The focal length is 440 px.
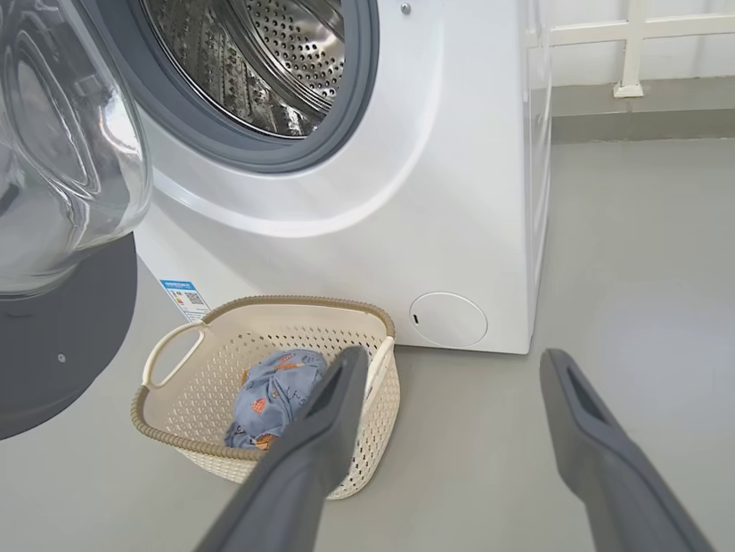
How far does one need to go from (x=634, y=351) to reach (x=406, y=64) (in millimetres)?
451

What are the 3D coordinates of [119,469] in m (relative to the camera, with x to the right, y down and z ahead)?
(-0.330, 0.261, 0.635)

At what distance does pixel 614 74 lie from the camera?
99.6cm

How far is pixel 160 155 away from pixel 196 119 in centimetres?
7.4

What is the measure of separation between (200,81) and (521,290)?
17.49 inches

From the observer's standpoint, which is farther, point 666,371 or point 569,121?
point 569,121

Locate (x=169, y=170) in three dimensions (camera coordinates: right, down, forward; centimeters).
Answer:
(-24.3, -13.0, 59.4)

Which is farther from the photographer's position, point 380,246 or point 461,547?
point 380,246

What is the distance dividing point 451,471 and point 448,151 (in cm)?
34.9

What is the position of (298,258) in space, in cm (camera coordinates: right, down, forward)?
(-8.7, -2.2, 59.5)

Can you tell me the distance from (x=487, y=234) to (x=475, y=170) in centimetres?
7.4

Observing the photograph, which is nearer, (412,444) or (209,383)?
(412,444)

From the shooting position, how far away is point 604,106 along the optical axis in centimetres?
97.0

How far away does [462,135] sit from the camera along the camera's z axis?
40.5 centimetres

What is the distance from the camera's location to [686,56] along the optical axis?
98.3cm

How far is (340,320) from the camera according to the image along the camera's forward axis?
595mm

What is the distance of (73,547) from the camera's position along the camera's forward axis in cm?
55.7

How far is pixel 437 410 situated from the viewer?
55.7 cm

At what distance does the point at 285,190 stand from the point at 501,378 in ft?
1.191

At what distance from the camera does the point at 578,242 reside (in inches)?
29.47

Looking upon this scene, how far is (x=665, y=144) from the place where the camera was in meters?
0.954

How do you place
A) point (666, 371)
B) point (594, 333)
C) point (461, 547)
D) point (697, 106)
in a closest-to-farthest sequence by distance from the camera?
point (461, 547), point (666, 371), point (594, 333), point (697, 106)

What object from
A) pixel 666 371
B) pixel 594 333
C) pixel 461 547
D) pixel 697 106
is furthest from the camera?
pixel 697 106
